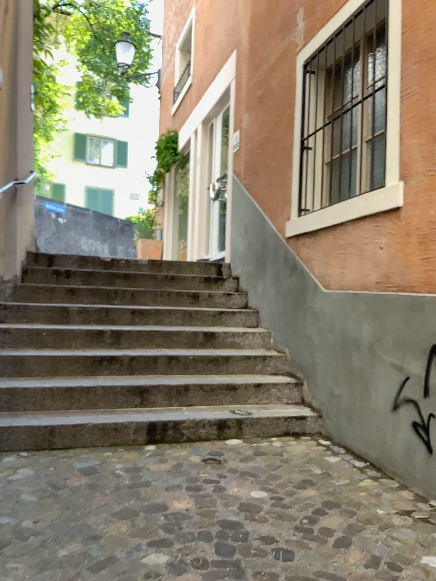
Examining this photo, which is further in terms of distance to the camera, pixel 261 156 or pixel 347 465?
pixel 261 156

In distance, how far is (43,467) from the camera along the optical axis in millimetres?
2514

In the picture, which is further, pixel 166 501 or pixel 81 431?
pixel 81 431

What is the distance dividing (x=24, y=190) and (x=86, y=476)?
9.11 feet

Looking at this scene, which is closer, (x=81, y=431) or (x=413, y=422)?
(x=413, y=422)

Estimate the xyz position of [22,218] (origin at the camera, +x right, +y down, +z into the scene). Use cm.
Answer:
(-172, -62, 427)

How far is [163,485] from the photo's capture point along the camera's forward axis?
2.34 m

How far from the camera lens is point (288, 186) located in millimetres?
3963

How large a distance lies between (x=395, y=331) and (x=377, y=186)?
3.27 ft

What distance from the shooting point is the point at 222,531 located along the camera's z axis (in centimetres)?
193

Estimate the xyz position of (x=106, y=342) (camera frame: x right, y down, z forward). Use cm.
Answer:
(-89, 43, 388)

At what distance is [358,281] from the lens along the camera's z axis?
2957 mm

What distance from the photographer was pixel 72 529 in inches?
75.0

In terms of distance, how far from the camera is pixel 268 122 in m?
4.51

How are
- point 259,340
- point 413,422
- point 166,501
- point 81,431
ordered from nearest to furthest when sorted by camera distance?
point 166,501, point 413,422, point 81,431, point 259,340

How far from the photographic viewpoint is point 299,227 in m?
3.70

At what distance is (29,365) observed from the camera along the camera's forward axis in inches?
136

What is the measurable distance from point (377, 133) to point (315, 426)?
1.96 meters

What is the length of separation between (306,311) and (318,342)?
275 mm

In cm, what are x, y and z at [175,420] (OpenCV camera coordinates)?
(-28, 83, 309)

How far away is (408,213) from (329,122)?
1184mm

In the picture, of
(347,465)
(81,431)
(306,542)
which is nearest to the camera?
(306,542)

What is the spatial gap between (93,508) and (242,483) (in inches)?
28.7
